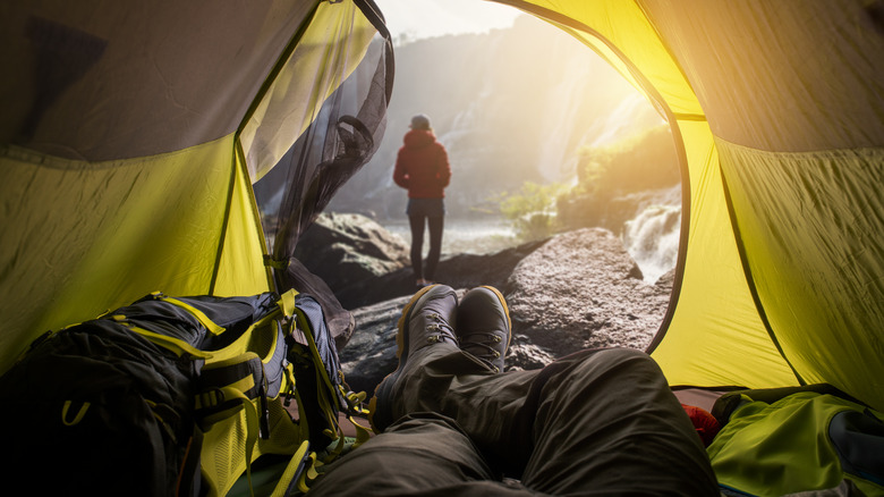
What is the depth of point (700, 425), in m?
1.203
